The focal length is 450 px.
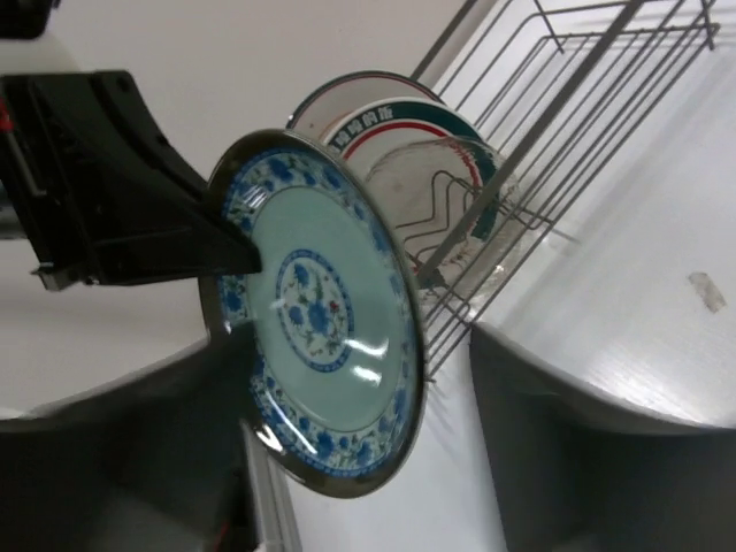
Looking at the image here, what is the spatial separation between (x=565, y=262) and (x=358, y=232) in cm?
25.9

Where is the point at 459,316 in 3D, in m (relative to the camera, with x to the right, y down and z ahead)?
(0.075, 0.041, 0.420)

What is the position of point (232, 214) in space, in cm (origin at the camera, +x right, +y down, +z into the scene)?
(-6.8, -2.7, 21.1)

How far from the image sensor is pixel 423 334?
0.135 m

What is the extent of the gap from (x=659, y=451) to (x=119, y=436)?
0.228 ft

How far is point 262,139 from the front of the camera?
0.172m

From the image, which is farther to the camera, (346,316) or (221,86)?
(221,86)

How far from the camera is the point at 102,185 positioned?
20.5 cm

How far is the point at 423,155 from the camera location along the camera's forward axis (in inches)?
15.43

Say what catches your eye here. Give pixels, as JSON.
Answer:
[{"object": "plain translucent grey plate", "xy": [460, 213]}]

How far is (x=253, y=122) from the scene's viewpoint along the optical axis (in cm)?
67.7

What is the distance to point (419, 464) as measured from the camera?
375 millimetres

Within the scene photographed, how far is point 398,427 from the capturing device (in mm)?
153

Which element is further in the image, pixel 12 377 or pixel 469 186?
pixel 12 377

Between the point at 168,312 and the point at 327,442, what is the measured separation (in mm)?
638

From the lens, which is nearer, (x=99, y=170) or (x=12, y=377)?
(x=99, y=170)

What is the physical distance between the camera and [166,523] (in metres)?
0.081

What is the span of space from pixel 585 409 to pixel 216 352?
82 millimetres
